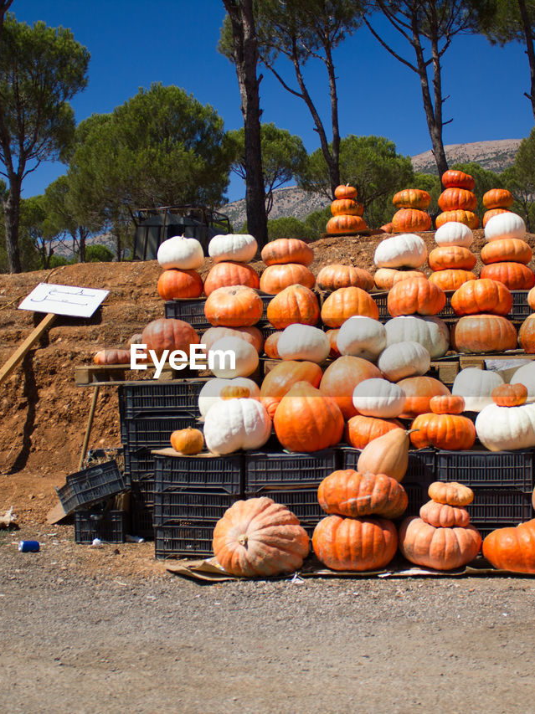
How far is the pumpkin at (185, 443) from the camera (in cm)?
498.0
